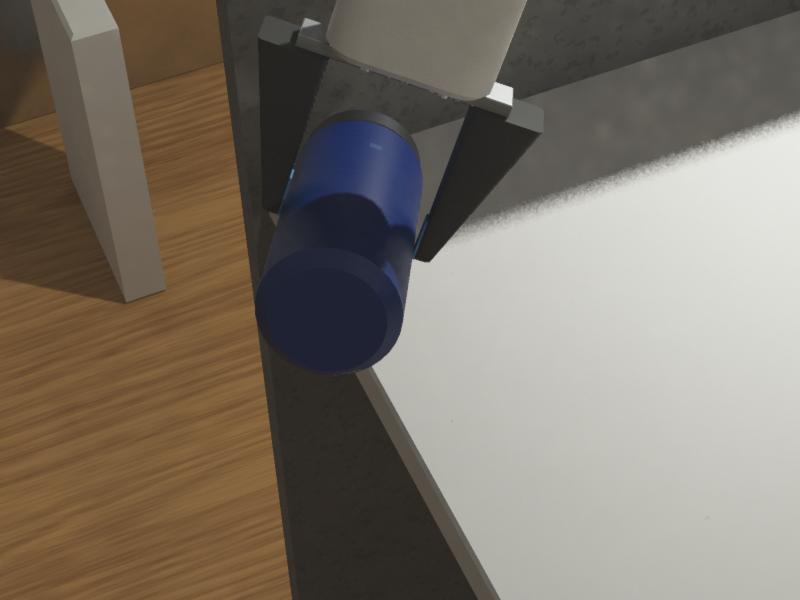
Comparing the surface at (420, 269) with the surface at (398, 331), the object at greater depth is the surface at (420, 269).
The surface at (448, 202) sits 75.1 cm from the camera.
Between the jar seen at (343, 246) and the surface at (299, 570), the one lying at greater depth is the surface at (299, 570).
